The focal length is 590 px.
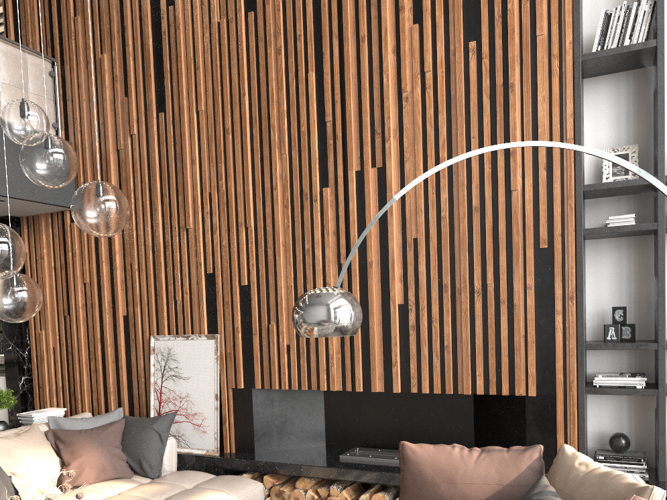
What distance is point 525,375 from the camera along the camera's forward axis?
3.76 meters

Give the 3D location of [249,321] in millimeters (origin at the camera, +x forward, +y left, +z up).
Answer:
(4717, 683, -575)

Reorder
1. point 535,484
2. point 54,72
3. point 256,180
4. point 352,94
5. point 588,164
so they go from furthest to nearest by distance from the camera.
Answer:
point 54,72, point 256,180, point 352,94, point 588,164, point 535,484

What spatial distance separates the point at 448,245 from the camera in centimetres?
406

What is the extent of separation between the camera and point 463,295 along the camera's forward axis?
396 centimetres

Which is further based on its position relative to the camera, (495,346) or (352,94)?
(352,94)

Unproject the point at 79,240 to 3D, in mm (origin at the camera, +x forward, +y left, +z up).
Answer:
(5568, 2366, 82)

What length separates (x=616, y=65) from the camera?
405cm

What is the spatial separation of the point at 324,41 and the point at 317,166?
883 mm

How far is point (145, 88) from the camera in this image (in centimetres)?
533

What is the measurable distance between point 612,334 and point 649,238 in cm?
70

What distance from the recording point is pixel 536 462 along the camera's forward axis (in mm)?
2820

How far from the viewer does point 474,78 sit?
13.4ft

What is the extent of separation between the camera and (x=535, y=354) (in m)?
3.75

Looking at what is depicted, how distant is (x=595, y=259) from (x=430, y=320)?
122 centimetres

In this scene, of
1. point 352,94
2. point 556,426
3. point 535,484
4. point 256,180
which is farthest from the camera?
point 256,180

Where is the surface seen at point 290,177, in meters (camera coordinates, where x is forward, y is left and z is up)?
(4.65, 0.33, 0.54)

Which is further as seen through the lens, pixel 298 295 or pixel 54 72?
pixel 54 72

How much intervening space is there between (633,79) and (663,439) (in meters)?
2.37

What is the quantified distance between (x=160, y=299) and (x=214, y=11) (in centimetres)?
236

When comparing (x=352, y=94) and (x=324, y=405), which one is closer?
(x=352, y=94)

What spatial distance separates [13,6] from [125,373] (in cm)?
372

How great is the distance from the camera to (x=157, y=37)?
17.4 feet
